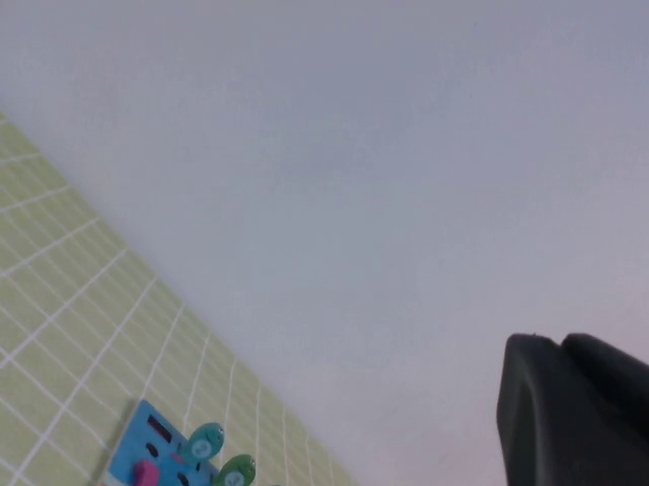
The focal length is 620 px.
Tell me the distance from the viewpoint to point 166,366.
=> 63.6 cm
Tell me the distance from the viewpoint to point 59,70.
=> 72.5 cm
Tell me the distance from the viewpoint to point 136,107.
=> 73.1 cm
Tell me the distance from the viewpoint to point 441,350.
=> 80.3 cm
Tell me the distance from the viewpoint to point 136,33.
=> 70.7 cm
